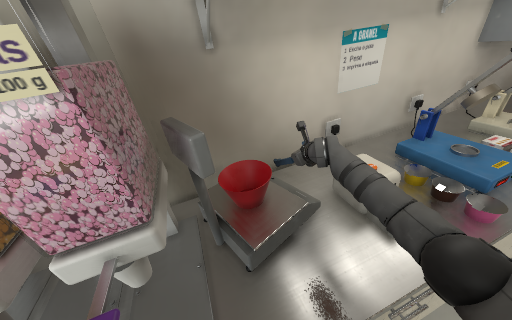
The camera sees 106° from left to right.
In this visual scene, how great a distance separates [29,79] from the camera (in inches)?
7.93

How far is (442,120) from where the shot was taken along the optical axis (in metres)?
1.18

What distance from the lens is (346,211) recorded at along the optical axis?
69.6 cm

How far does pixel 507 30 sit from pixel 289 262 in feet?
5.02

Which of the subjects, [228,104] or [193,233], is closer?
[193,233]

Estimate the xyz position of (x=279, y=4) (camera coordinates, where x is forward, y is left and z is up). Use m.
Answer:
(0.651, -0.078, 0.516)

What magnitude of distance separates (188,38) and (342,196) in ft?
2.44

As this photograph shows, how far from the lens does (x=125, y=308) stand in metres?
0.52

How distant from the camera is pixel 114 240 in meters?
0.32

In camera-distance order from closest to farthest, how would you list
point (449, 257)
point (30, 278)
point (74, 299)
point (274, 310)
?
point (449, 257), point (274, 310), point (74, 299), point (30, 278)

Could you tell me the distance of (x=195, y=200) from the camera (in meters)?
0.85

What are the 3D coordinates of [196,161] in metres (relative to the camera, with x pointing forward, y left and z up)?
(0.388, 0.118, -0.003)

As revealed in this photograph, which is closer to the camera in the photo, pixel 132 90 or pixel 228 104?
pixel 132 90

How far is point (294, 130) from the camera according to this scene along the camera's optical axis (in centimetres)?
90.4

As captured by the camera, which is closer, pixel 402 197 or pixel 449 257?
pixel 449 257

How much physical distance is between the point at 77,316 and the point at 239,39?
0.92 m

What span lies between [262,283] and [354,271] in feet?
0.81

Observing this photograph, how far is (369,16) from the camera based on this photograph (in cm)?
78.4

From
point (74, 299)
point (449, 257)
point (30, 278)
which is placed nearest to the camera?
point (449, 257)

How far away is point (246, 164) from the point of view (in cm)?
68.6

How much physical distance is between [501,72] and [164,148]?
2106mm

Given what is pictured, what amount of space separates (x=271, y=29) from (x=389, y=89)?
2.339 feet

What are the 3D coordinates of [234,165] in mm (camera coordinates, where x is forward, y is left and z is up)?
(678, 74, -19)
